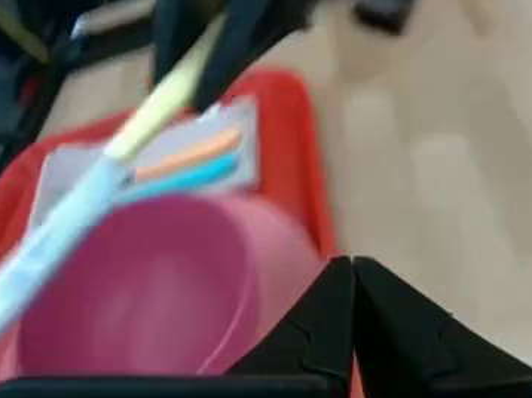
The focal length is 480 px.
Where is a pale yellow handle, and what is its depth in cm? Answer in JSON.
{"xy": [170, 98], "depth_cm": 22.3}
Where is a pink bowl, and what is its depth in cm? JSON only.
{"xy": [162, 299], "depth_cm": 33.7}
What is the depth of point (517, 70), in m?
0.41
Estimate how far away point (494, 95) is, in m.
0.41
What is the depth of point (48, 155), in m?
0.53
